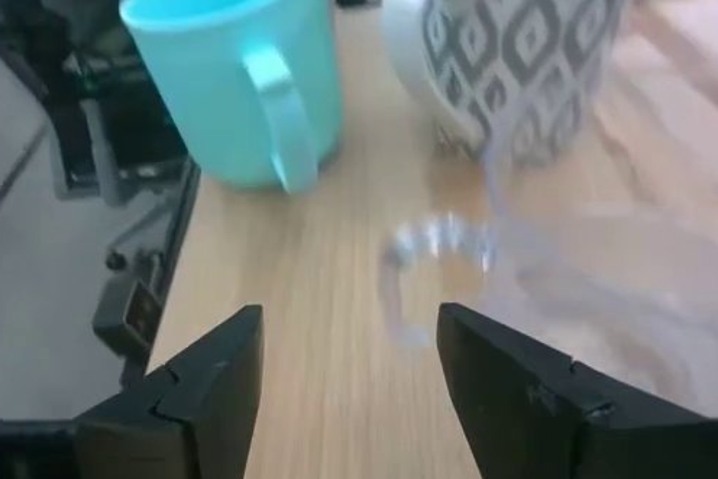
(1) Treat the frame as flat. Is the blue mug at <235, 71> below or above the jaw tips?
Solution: Above.
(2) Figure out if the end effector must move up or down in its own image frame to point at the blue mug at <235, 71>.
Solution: Up.
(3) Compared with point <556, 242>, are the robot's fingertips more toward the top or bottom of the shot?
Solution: Bottom.
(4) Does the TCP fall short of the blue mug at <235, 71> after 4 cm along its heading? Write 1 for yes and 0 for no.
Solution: 1
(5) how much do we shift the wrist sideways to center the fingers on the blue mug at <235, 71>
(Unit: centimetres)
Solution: Left 3.7 cm.
